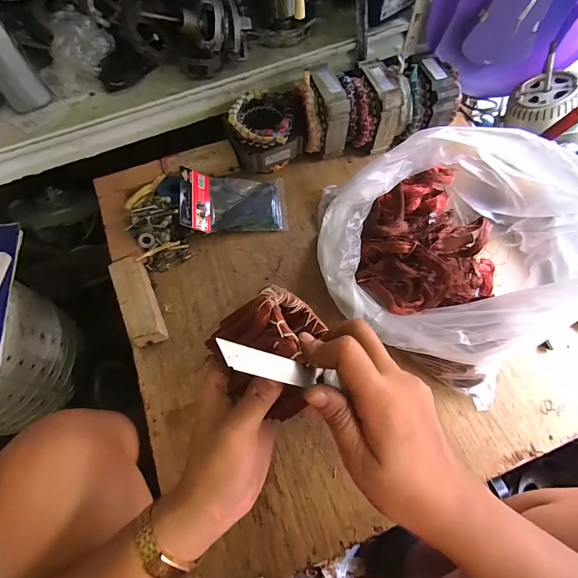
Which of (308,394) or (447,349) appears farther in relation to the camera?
(447,349)

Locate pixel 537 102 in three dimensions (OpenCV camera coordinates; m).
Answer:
(0.409, -0.307, 0.543)

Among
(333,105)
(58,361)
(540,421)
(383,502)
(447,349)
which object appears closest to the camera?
(383,502)

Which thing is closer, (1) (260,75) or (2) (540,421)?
(2) (540,421)

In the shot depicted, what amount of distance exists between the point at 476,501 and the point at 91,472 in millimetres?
285

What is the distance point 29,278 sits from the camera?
0.64 m

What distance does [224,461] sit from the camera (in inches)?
7.93

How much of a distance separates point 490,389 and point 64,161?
677mm

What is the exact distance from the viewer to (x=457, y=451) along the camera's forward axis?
1.271 feet

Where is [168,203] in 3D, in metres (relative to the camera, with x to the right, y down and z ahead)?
(-0.177, -0.125, 0.485)

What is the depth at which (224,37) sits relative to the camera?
1.603 ft

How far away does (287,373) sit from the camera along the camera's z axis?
0.20 meters

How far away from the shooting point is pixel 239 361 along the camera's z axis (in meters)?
0.19

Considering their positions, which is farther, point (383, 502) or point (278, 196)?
point (278, 196)

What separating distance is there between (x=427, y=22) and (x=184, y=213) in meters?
0.53

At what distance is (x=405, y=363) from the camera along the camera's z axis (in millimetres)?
424

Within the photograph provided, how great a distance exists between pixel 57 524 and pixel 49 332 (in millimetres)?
464

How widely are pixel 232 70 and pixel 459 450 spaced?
623 mm

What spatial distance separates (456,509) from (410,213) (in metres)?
0.32

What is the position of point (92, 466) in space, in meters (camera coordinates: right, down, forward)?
(-0.163, 0.148, 0.274)

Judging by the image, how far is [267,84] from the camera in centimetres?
54.9

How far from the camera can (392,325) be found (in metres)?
0.35

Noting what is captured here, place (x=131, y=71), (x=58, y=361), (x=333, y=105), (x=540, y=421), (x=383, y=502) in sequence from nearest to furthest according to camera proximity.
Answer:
(x=383, y=502) → (x=540, y=421) → (x=333, y=105) → (x=131, y=71) → (x=58, y=361)
